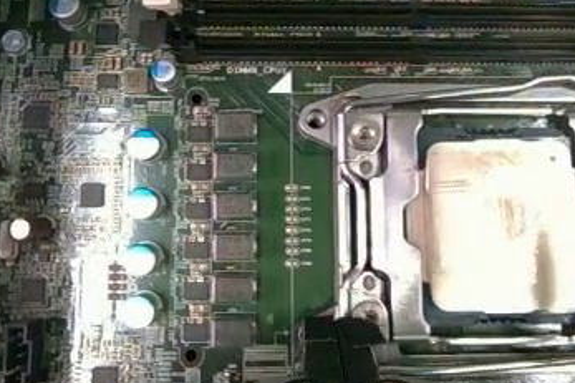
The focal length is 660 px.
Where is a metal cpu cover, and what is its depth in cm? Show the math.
Location: (496, 219)
Edge pixels: (491, 86), (502, 350)
Size in pixels = √((502 − 491)² + (350 − 86)²) = 264 px
Real size ≈ 6.8 cm
Depth = focal length × real size ÷ size in pixels = 660 × 6.8 ÷ 264 = 17.0 cm
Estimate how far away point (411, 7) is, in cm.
18.4
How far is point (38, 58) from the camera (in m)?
0.179
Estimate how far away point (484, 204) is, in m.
0.168
